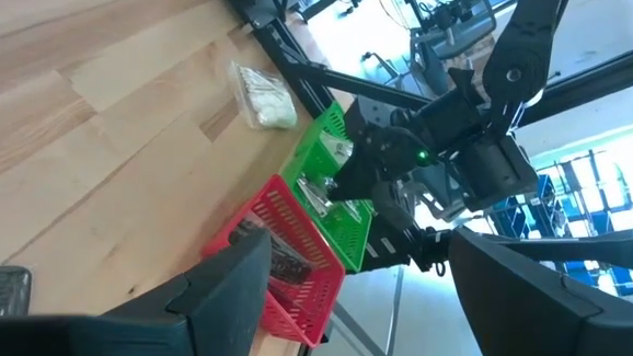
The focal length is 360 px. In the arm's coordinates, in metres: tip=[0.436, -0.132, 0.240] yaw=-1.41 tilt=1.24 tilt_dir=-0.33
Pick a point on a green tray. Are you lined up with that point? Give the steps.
Green tray: pixel (352, 243)
Going straight down, the gripper lands at: (41, 345)
Error right in the picture ≈ 0.290 m
Error up in the picture ≈ 0.175 m
Picture right, in the arm's axes = (cos(yaw), sin(yaw)) = (cos(-1.41), sin(-1.41)) = (0.160, -0.987)
Picture up, in the arm's axes = (-sin(yaw), cos(yaw)) = (0.987, 0.160)
Move = error right × picture right + error up × picture up = 0.290 × (0.160, -0.987) + 0.175 × (0.987, 0.160) = (0.219, -0.258) m
Target = tip + move = (0.436, -0.132) + (0.219, -0.258) = (0.655, -0.390) m
Length of the move = √(0.219² + (-0.258)²) = 0.338 m
Lined up (within 0.02 m)? 0.338 ≥ 0.02, so no
